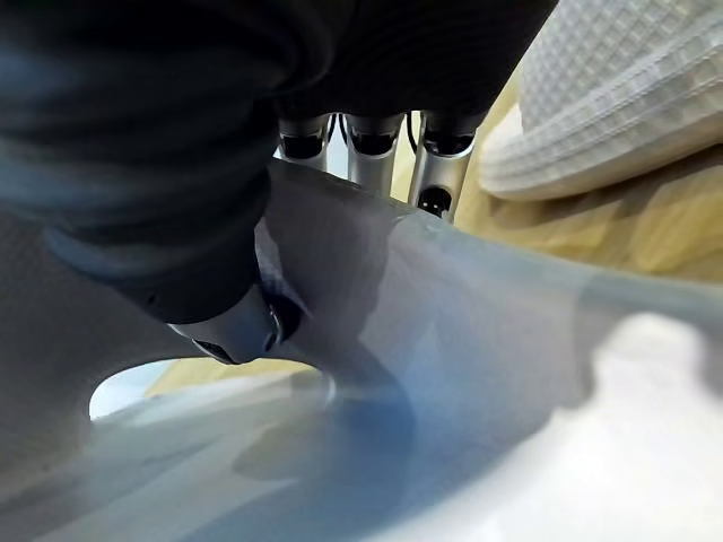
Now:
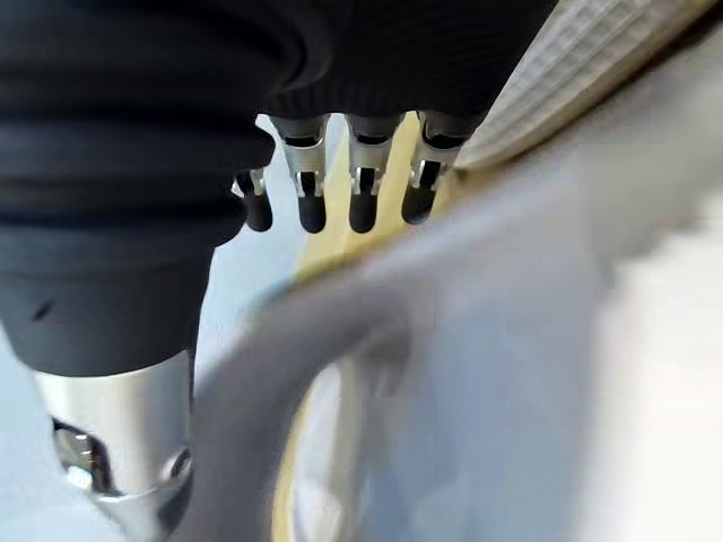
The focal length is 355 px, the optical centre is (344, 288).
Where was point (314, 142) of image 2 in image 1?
on the gripper
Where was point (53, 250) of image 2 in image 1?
on the gripper
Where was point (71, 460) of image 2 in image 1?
moved
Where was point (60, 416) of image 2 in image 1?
on the gripper
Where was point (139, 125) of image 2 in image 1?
on the gripper
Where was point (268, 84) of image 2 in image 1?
on the gripper
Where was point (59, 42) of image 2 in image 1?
on the gripper
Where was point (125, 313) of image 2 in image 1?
on the gripper
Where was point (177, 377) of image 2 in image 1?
on the gripper
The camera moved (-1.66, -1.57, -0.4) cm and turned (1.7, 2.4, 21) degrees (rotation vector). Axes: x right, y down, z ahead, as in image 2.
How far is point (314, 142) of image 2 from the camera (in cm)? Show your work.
In image 1: it moves with the camera, so can't triangulate
Estimated depth ≈ 12.8 cm
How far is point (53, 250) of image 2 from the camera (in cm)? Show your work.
In image 1: it moves with the camera, so can't triangulate
Estimated depth ≈ 4.7 cm
